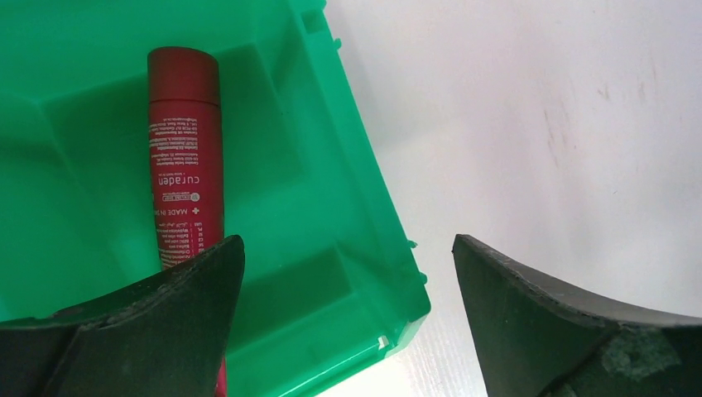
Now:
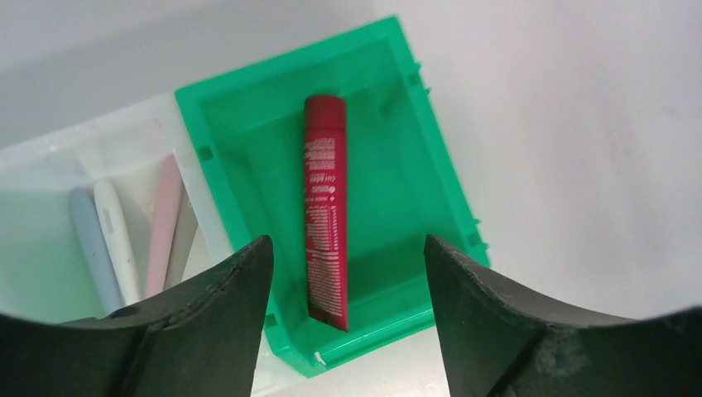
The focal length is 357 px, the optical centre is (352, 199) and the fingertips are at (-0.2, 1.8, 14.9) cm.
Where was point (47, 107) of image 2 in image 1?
out of view
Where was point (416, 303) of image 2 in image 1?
[327, 353]
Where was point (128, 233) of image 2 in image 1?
out of view
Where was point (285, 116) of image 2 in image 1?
[116, 81]
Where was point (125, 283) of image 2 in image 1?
out of view
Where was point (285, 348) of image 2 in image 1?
out of view
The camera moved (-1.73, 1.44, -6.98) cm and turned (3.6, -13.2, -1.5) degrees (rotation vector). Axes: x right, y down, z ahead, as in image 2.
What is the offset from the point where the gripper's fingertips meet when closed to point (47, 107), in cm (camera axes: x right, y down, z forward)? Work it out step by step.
Match in image 1: out of view, so can't triangulate
Estimated depth ≈ 24.3 cm
Right of the camera ≈ -21.1 cm
Down from the camera ≈ -6.4 cm
From the fingertips = (right, down, depth) - fingertips = (-21.1, -6.4, 24.3) - (-0.2, 1.8, 14.9) = (-20.9, -8.2, 9.4) cm
Between the fingers? no
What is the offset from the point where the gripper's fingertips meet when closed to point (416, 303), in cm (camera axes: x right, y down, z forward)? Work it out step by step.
Match in image 1: (327, 353)
Lens distortion: small
Corrected for the turn = (327, 353) rotated by (-3.6, 13.2, 1.5) degrees = (406, 382)
Parallax in y = 382 - 303 = 79 px
Pixels from centre = 382 - 199 = 183 px
Depth = (focal length × move down - pixels from centre × move ahead) / parallax = (357 × 1.44 - 183 × (-6.98)) / 79 = (514.08 - (-1277.34)) / 79 = 1791.42 / 79 = 22.7 cm
Right of the camera = (x - centre x) × depth / focal length = (416 - 352) × 22.7 / 357 = 4.1 cm
Down from the camera = (y - centre y) × depth / focal length = (303 - 199) × 22.7 / 357 = 6.6 cm
From the fingertips = (right, down, depth) - fingertips = (4.1, 6.6, 22.7) - (-0.2, 1.8, 14.9) = (4.3, 4.8, 7.8) cm
Between the fingers? no
